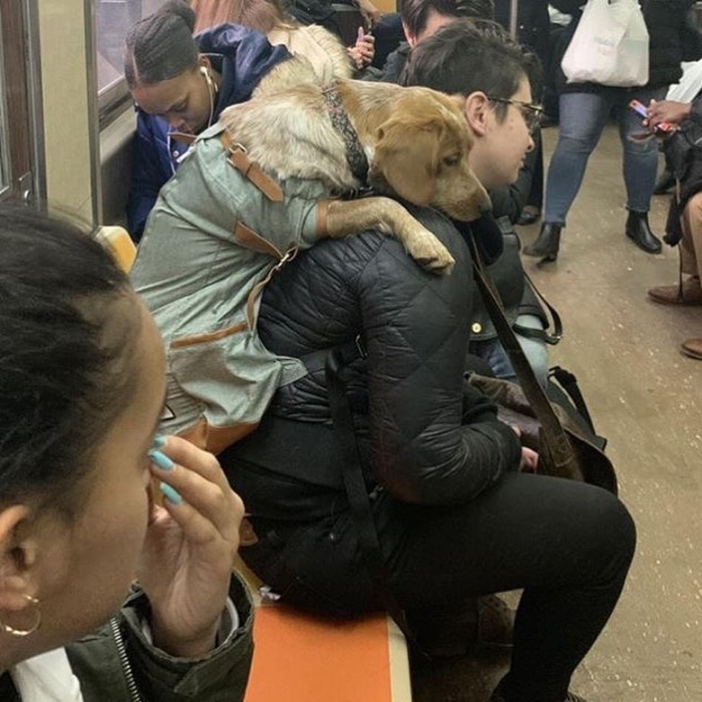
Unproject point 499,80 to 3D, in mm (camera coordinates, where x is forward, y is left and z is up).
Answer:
(2053, -301, 547)

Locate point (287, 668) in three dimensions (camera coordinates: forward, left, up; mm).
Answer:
(1601, 100, -501)

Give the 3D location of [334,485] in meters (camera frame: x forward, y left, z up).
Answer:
(1.63, 0.03, -0.22)

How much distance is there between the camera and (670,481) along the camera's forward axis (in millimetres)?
2889

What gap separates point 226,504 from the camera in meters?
1.00

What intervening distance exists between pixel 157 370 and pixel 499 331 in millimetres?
1239

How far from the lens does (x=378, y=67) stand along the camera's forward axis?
485 cm

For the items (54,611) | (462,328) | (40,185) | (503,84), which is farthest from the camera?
(40,185)

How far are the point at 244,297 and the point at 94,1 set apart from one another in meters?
1.52

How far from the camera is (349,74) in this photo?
3068 millimetres

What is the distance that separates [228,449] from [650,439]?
1.85 meters

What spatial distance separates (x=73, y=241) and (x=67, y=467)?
148mm

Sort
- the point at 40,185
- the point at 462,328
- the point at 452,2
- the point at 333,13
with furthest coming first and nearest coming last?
the point at 333,13
the point at 452,2
the point at 40,185
the point at 462,328

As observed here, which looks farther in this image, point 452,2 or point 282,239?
point 452,2

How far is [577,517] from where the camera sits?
1.68m

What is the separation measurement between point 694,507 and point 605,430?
48 cm

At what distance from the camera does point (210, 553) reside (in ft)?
3.27

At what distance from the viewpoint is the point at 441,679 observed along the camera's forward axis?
84.6 inches

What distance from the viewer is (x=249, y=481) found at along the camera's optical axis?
1653 millimetres

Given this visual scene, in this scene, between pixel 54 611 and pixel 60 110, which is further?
pixel 60 110

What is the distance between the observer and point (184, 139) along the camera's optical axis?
2465 millimetres

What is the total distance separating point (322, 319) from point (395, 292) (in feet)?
0.46

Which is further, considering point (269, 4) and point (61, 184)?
point (269, 4)
